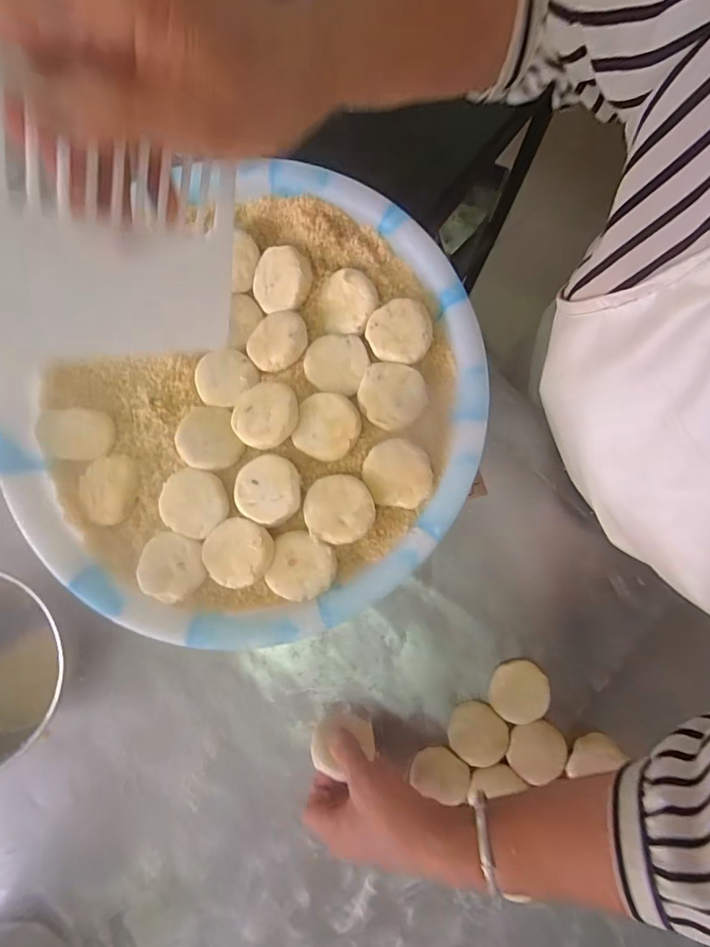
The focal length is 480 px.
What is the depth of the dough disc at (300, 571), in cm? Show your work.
Edges: (265, 573), (336, 573)
True size: about 5.9 cm
Apparent size = 336 - 265 = 71 px
Depth = focal length * true size / apparent size = 480 * 5.9 / 71 = 39.9 cm
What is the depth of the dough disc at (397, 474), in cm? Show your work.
Edges: (398, 437), (398, 508)
True size: about 5.9 cm
Apparent size = 508 - 437 = 71 px
Depth = focal length * true size / apparent size = 480 * 5.9 / 71 = 39.9 cm
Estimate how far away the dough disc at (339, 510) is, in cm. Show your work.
Edges: (302, 510), (375, 510)
True size: about 6.1 cm
Apparent size = 375 - 302 = 73 px
Depth = focal length * true size / apparent size = 480 * 6.1 / 73 = 40.1 cm
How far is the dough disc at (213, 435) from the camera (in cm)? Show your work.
Edges: (174, 445), (244, 445)
True size: about 6.1 cm
Apparent size = 244 - 174 = 70 px
Depth = focal length * true size / apparent size = 480 * 6.1 / 70 = 41.8 cm
